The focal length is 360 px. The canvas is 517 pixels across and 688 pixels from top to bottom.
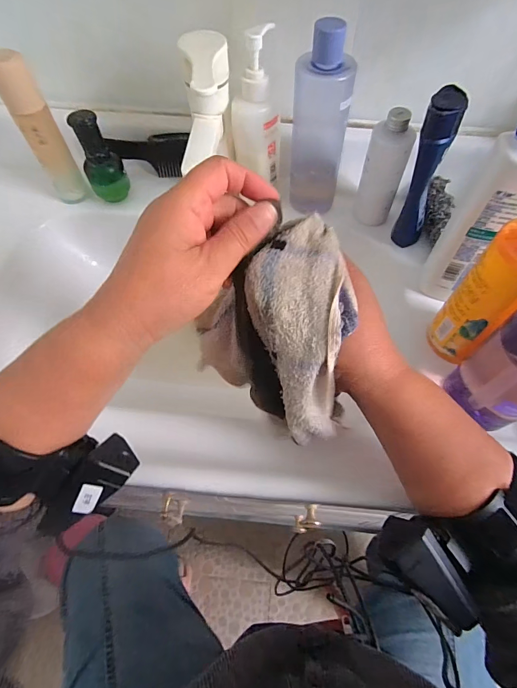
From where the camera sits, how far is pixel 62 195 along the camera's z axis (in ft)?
1.589

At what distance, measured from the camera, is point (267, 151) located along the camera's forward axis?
1.413 feet

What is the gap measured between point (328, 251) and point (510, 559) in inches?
8.55

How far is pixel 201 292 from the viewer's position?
210 millimetres

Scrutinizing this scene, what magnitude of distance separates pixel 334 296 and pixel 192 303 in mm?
91

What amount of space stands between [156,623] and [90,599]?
0.093 m

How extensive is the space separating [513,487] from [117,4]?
623 mm

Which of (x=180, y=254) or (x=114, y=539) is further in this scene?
(x=114, y=539)

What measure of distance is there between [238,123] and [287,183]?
0.105 metres

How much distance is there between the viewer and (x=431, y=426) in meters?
0.227

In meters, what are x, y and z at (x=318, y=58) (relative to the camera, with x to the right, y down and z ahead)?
(0.061, -0.285, 0.340)

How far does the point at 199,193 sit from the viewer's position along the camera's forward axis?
0.205 m

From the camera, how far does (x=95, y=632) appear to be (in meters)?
0.470

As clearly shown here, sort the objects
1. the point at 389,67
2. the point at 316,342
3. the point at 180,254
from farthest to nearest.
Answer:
the point at 389,67, the point at 316,342, the point at 180,254

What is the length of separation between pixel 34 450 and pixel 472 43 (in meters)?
0.592

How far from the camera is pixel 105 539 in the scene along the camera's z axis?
1.836 feet

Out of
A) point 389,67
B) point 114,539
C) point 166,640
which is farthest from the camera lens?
point 114,539

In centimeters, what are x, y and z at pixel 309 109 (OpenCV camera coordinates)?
(5.7, -26.0, 37.9)

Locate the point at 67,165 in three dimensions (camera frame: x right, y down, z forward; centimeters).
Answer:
(-24.6, -23.4, 46.2)

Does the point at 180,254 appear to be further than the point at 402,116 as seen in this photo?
No

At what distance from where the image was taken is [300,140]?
412 mm

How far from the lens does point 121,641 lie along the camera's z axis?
466mm

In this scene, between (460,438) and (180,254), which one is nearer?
(180,254)
